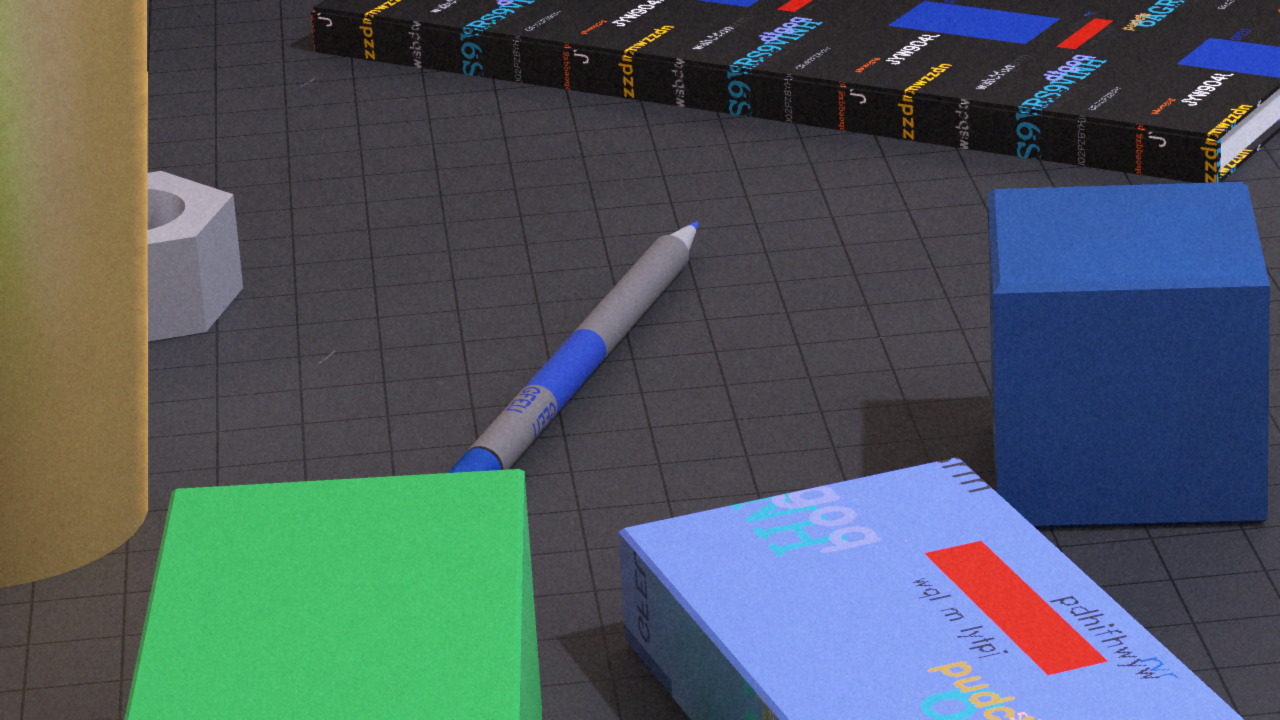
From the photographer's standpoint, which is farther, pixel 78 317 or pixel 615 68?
pixel 615 68

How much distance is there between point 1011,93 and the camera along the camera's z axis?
2.746 ft

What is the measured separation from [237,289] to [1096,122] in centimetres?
18.2

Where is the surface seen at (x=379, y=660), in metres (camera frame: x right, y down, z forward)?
(-0.036, 0.042, 0.548)

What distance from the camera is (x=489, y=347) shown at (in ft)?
2.480

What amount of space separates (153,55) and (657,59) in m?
0.129

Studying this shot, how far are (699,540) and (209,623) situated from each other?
9.7cm

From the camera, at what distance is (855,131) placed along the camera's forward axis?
851mm

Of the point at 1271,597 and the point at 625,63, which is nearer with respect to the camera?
the point at 1271,597

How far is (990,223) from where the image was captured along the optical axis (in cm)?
68.1

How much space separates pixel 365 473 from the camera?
0.707m

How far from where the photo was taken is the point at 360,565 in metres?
0.576

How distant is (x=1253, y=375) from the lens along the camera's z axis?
2.154 ft

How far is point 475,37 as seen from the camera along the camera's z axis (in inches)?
35.21

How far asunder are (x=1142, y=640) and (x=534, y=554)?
0.126 m

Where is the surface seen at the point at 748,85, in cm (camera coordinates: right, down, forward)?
(2.4, -6.0, 86.1)

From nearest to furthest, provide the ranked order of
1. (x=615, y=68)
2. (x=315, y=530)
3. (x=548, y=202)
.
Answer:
1. (x=315, y=530)
2. (x=548, y=202)
3. (x=615, y=68)
